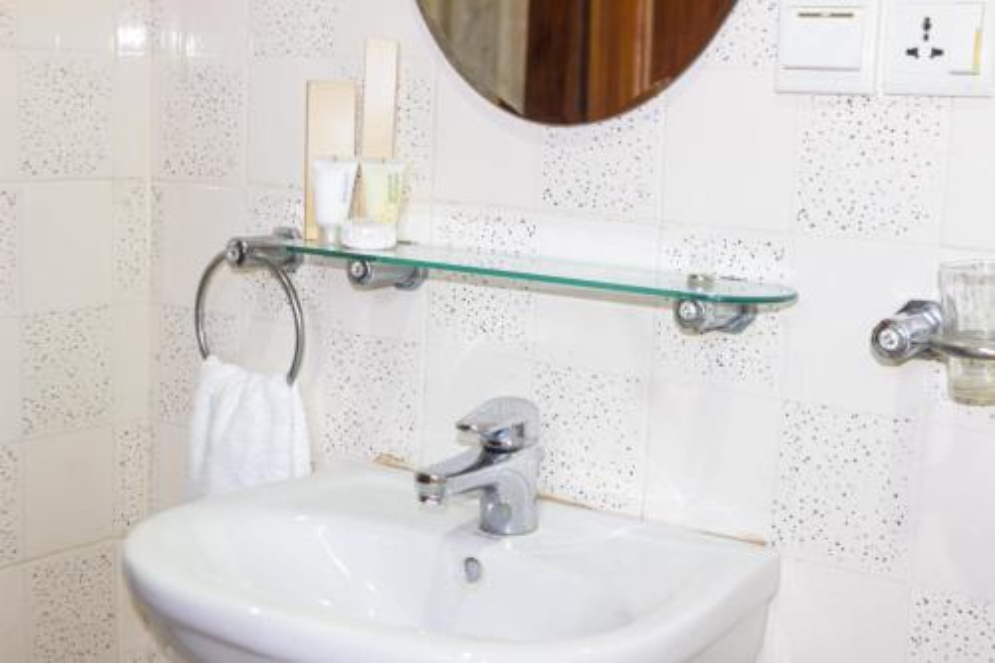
[request] Compared to 0.08 m, is the white towel @ 245,431 wider? Reply YES or NO.
[reply] YES
[request] In three-dimensional space, how far apart are the chrome towel ring @ 275,267 and the white towel @ 245,431? Use metres. Just the number.
[reply] 0.16
[request] What's the overall length of the glass shelf? Use metres. Just the number.
[reply] 0.44
